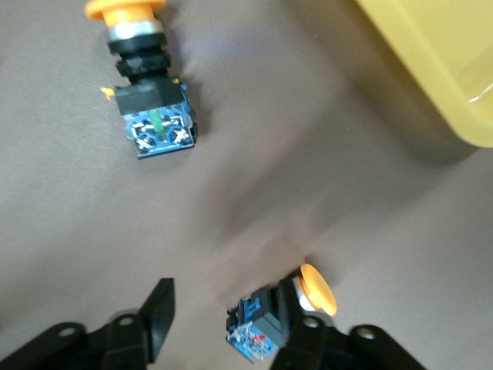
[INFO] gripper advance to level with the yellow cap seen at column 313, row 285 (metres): 0.04
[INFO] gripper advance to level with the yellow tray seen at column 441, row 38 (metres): 0.03
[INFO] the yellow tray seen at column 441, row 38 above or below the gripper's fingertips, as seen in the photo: above
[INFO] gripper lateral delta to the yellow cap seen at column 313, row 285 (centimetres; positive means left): -6
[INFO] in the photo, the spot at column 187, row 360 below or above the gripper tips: below
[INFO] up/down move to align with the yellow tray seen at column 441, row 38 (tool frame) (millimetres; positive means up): 146
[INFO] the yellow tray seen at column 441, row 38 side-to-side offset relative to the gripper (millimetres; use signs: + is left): -127
